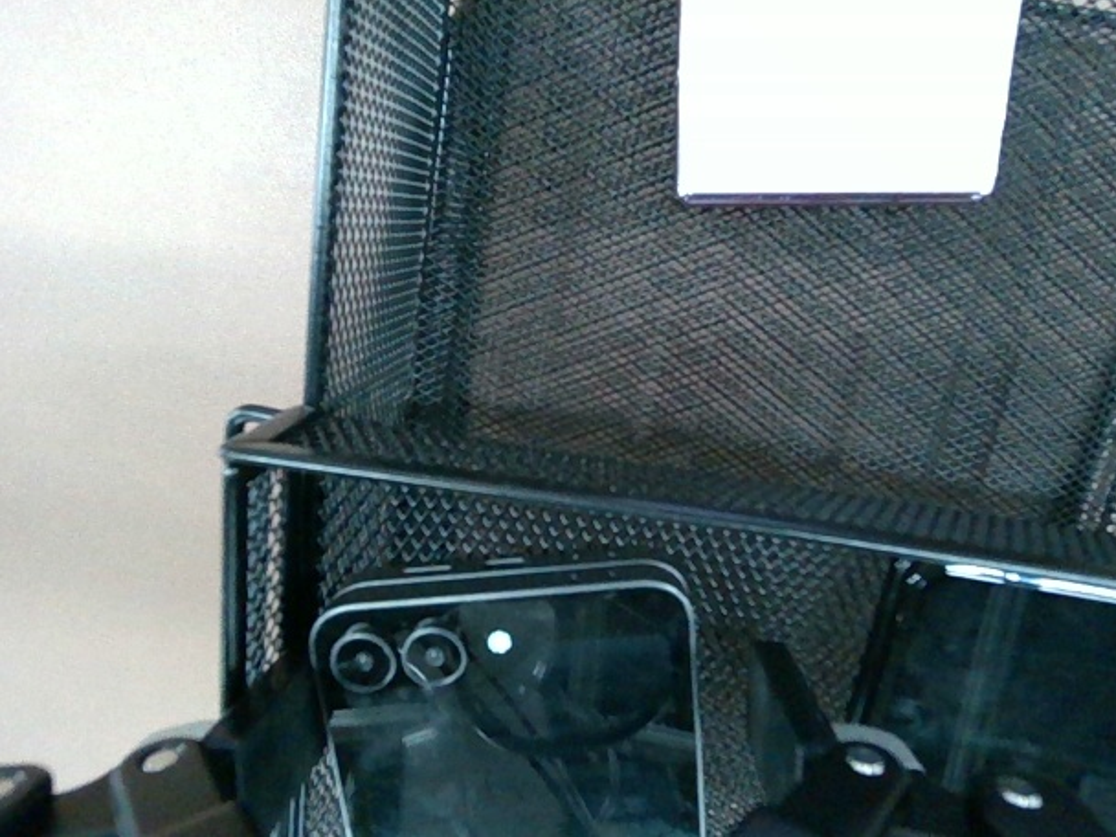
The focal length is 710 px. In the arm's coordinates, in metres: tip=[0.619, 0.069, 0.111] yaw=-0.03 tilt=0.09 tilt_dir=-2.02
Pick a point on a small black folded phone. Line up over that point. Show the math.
Small black folded phone: at (516, 707)
Spot straight below the gripper: (545, 657)
Gap right in the picture ≈ -0.003 m
Gap up in the picture ≈ 0.005 m (as if seen from straight overhead; perspective puts the point's pixel below the landing spot)
Picture right, in the arm's axes = (cos(yaw), sin(yaw)) = (cos(-0.03), sin(-0.03)) = (1.000, -0.030)
Picture up, in the arm's axes = (-sin(yaw), cos(yaw)) = (0.030, 1.000)
Move = gap right × picture right + gap up × picture up = -0.003 × (1.000, -0.030) + 0.005 × (0.030, 1.000) = (-0.003, 0.005) m
Goal = tip + move = (0.619, 0.069) + (-0.003, 0.005) = (0.616, 0.074) m
Distance to move = √((-0.003)² + 0.005²) = 0.006 m
Already lined up (within 0.02 m)? 0.006 < 0.02, so yes
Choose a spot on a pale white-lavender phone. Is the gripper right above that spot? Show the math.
Pale white-lavender phone: at (845, 78)
Spot straight below the gripper: (545, 657)
Gap right in the picture ≈ 0.068 m
Gap up in the picture ≈ 0.130 m
Picture right, in the arm's axes = (cos(yaw), sin(yaw)) = (cos(-0.03), sin(-0.03)) = (1.000, -0.030)
Picture up, in the arm's axes = (-sin(yaw), cos(yaw)) = (0.030, 1.000)
Move = gap right × picture right + gap up × picture up = 0.068 × (1.000, -0.030) + 0.130 × (0.030, 1.000) = (0.072, 0.128) m
Goal = tip + move = (0.619, 0.069) + (0.072, 0.128) = (0.691, 0.197) m
Distance to move = √(0.072² + 0.128²) = 0.147 m
Lined up (within 0.02 m)? 0.147 ≥ 0.02, so no
